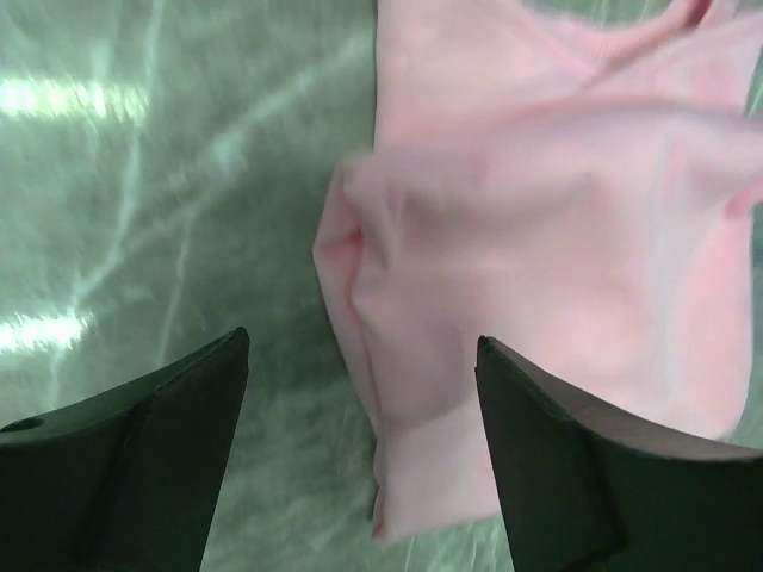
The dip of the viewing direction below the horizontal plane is 62°.
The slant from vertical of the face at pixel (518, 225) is 65°.
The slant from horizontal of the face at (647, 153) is 5°.
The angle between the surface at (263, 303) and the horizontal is 0°.
